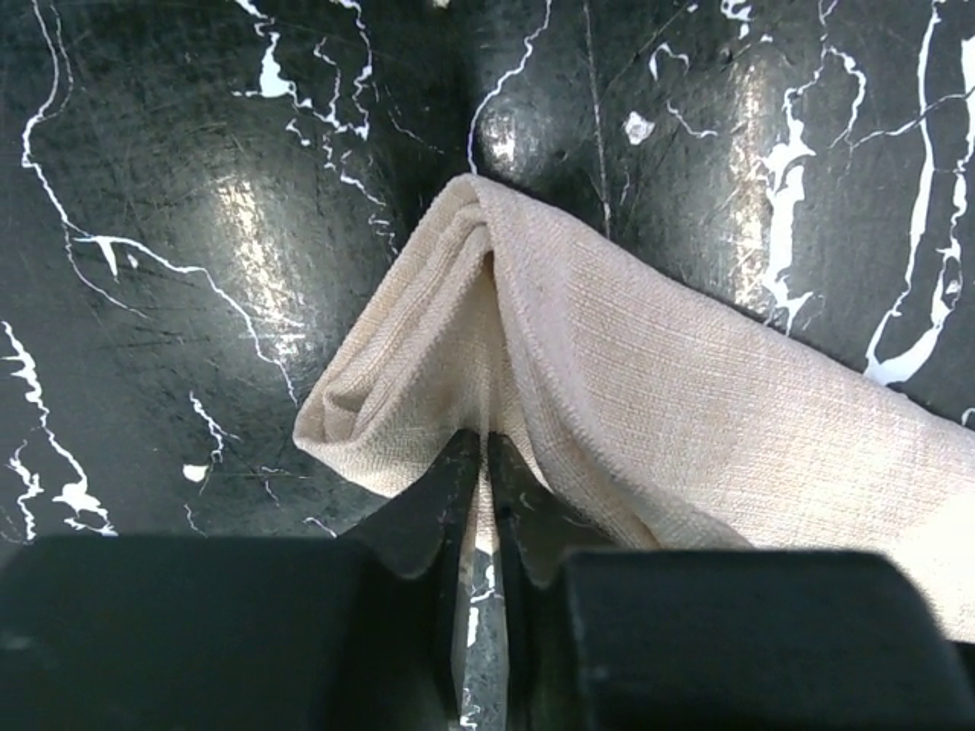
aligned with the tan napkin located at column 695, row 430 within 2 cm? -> No.
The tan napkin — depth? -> 14.5 cm.
